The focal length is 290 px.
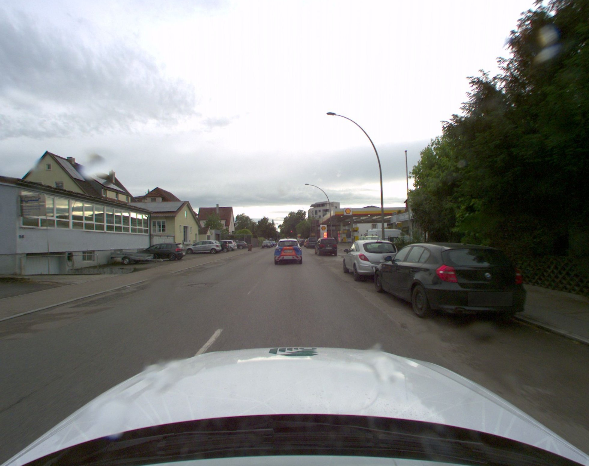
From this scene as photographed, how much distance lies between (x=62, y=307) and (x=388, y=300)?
8434mm

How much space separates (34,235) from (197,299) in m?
13.7

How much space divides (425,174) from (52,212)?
2036 centimetres

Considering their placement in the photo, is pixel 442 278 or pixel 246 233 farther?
pixel 246 233

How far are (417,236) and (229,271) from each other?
1257 cm

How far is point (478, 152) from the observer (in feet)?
21.4

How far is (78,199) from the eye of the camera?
18.5 meters

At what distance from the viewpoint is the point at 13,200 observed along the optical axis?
14241 millimetres

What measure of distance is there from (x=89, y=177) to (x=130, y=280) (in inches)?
1318

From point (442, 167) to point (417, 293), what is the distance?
9.65 meters

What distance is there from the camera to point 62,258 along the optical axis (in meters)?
17.3

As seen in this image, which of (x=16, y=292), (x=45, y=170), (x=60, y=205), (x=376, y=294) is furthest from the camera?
(x=45, y=170)

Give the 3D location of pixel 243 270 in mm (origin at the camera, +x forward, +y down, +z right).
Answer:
(14545, 1885, -2537)

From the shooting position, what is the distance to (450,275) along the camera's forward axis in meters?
5.01

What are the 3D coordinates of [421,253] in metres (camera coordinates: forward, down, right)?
(6.41, 0.44, 2.78)

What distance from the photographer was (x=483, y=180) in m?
6.81

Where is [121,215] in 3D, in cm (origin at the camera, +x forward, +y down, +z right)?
(2338, -135, -1406)

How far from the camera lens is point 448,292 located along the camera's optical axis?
4.95 m

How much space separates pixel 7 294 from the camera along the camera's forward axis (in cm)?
882

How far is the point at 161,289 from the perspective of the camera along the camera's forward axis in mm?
9571

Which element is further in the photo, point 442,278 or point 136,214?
point 136,214

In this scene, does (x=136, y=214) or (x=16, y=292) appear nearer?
(x=16, y=292)

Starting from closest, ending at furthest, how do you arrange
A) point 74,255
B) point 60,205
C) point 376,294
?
1. point 376,294
2. point 74,255
3. point 60,205
